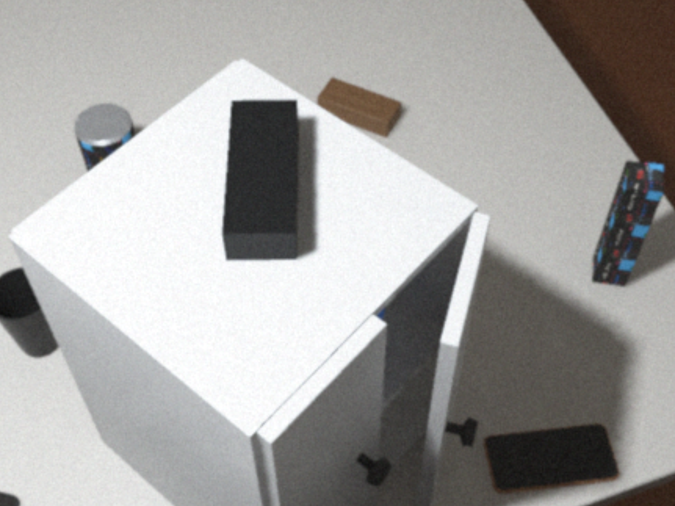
Question: Which of the phone @ 550,458 and the block @ 359,107 is at the front, depth-wise?
Answer: The nearer one is the phone.

Question: Give me the depth of the box @ 627,223.
Answer: Around 114.3 cm.

Question: Which one is closer up, pixel 30,325 or pixel 340,93?
Answer: It looks like pixel 30,325 is nearer.

Question: delta depth pixel 91,77 vs pixel 400,198?
Answer: Pixel 91,77 is 63.7 cm farther back.

Question: Is it pixel 324,97 or pixel 132,440 that's closer to the camera?
Answer: The closer one is pixel 132,440.

Question: Please report the distance between the lens and pixel 417,240.
Answer: That's 80.4 cm.

Question: If you measured straight from the box @ 627,223 to the phone @ 550,458 with a ruler, what would you get?
Answer: I'd say 28.3 cm.

